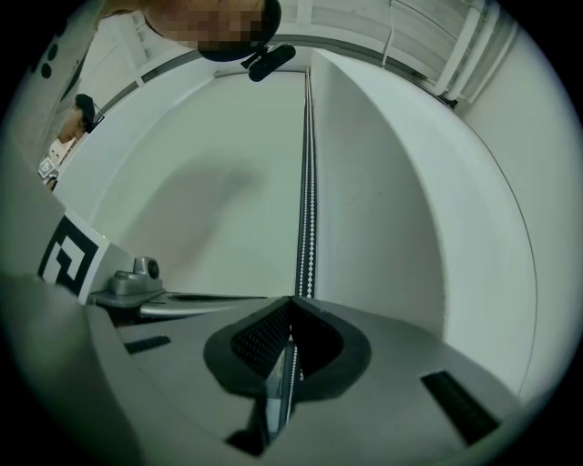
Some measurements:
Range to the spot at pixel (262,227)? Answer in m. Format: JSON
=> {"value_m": 0.260}
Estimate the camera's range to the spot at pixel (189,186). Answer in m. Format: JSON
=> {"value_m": 0.283}
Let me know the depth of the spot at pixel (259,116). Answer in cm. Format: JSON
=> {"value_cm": 40.0}
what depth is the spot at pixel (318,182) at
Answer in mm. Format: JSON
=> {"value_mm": 299}
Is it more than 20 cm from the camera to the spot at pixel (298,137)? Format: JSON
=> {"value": true}
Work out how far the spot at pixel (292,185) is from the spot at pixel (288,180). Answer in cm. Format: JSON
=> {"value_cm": 1.6}
